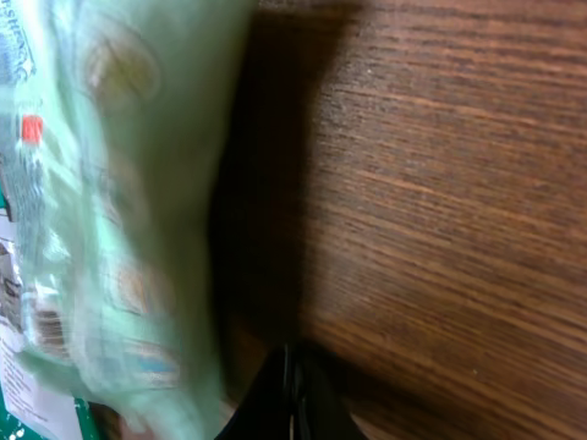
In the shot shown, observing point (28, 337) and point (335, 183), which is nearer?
point (335, 183)

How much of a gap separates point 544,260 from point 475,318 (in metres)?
0.016

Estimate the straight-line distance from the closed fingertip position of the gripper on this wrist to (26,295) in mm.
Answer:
103

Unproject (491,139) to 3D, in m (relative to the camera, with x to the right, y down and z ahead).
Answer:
(0.033, -0.013, 0.065)

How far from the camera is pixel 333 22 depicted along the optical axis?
0.074m

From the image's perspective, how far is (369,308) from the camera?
0.275 feet

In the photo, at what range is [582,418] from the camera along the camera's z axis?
67 mm

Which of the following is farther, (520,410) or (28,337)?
(28,337)

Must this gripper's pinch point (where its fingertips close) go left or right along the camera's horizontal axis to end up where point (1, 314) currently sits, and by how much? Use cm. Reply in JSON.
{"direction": "left", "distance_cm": 11.8}

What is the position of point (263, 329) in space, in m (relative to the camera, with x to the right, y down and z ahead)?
(-0.008, 0.028, 0.101)

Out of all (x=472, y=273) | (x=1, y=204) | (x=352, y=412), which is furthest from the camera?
(x=1, y=204)

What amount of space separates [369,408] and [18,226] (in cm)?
11.9

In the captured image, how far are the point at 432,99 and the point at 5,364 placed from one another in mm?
199

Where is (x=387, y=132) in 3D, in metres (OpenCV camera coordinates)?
(0.017, -0.016, 0.074)

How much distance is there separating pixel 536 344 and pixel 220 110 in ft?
0.246

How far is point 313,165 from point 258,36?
3.0 centimetres

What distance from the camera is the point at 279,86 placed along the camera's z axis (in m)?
0.083

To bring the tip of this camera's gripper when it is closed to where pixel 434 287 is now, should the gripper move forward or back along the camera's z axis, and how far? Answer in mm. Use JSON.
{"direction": "back", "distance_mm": 19}

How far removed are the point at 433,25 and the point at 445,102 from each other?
1.3cm

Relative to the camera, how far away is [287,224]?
3.55 inches

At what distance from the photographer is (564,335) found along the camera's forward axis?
66 millimetres

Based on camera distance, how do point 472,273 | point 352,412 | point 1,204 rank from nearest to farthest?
point 472,273
point 352,412
point 1,204

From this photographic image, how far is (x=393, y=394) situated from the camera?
0.281 ft

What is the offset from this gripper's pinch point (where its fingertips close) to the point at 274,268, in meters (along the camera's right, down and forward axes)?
(-0.004, -0.023, 0.000)

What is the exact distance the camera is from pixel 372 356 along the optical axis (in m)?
0.086

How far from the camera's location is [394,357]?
0.083 meters

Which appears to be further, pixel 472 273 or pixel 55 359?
pixel 55 359
